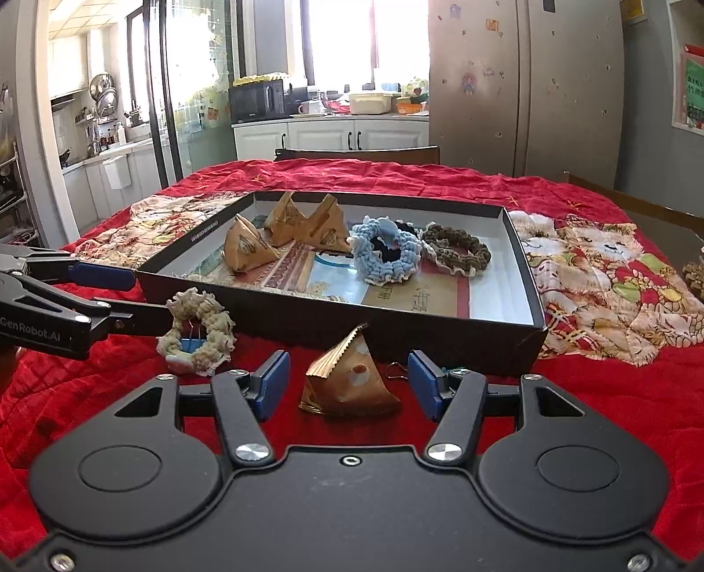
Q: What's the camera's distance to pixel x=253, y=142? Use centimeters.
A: 203.0 cm
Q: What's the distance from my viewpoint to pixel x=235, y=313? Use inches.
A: 8.8 in
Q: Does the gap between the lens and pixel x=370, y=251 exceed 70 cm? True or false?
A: false
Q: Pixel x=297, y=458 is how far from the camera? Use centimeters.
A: 5.5 cm
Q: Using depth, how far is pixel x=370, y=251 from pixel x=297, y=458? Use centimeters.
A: 23.0 cm
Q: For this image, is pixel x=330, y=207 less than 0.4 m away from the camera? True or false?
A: true
